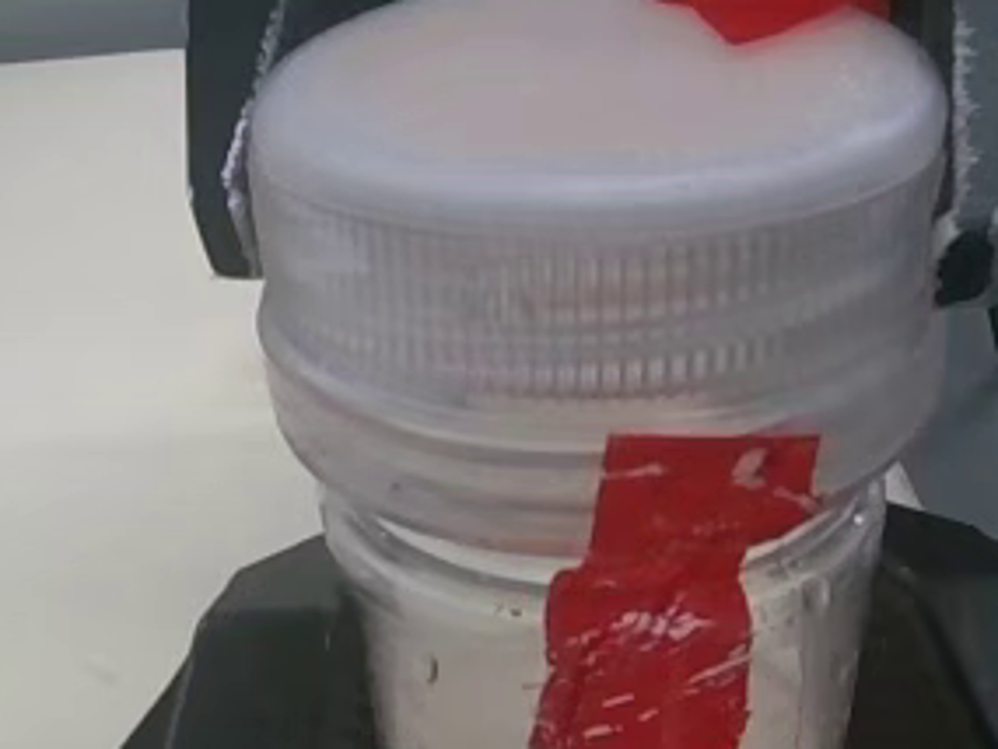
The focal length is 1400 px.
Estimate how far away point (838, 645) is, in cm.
7.5
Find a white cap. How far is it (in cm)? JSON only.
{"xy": [562, 218], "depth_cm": 6.3}
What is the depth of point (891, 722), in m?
0.075
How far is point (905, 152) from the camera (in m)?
0.064
